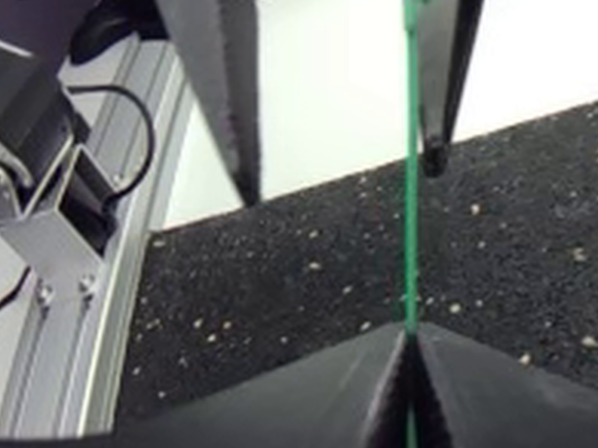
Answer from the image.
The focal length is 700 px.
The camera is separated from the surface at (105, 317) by 435 millimeters.
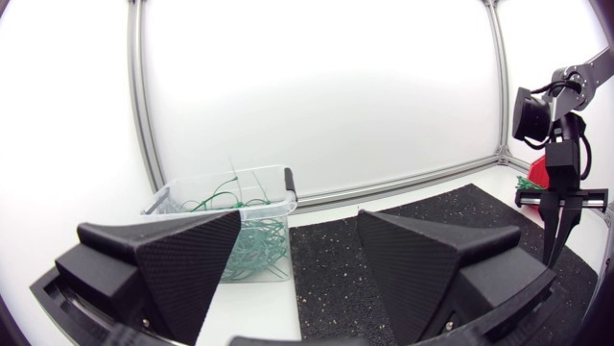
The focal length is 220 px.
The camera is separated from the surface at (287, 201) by 298 millimeters.
